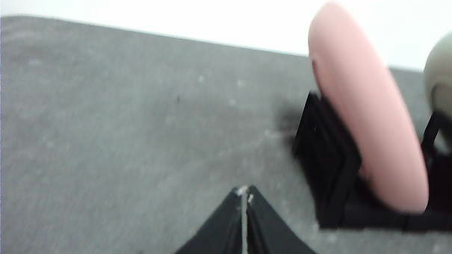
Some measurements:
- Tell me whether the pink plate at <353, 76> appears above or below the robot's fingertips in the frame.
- above
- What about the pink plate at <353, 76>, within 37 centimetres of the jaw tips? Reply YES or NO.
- YES
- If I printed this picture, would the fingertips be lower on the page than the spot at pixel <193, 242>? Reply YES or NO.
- NO
